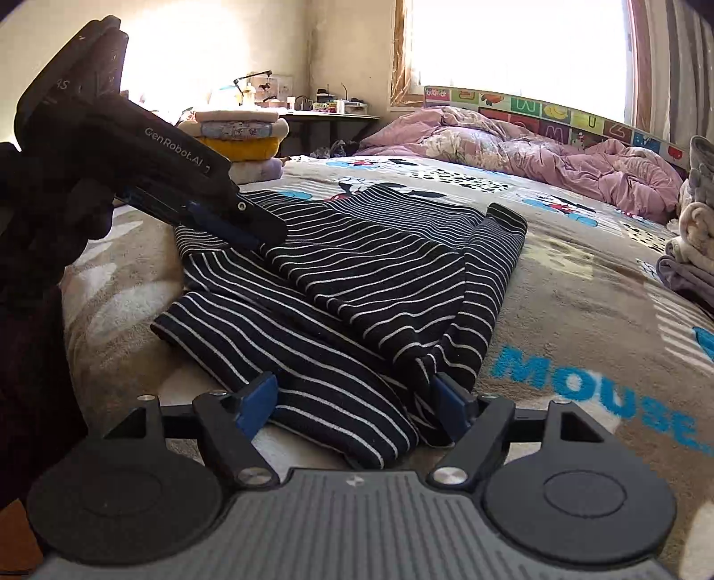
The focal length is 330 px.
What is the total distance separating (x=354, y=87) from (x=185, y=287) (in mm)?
2227

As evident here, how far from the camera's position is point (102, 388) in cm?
14.1

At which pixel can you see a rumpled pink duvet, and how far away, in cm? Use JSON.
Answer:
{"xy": [535, 156], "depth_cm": 117.5}

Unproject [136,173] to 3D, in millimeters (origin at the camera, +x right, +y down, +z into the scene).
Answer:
(-113, -66, 138)

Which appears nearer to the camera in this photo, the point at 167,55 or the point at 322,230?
the point at 322,230

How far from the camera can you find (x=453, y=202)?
20.26 inches

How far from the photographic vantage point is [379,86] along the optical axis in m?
1.817

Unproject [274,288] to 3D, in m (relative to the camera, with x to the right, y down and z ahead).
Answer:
(-0.053, -0.008, 0.221)

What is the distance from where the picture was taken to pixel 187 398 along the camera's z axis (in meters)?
0.149

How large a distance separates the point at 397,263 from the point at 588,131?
1.693m

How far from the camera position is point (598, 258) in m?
0.351

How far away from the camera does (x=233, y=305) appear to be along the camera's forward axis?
196mm

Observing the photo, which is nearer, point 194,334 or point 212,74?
point 194,334

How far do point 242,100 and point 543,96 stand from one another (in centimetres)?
167.0

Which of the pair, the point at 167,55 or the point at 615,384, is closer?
the point at 615,384

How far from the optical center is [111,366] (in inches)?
6.06

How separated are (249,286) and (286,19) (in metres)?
2.489

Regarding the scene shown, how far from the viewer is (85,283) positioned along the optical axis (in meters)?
0.236
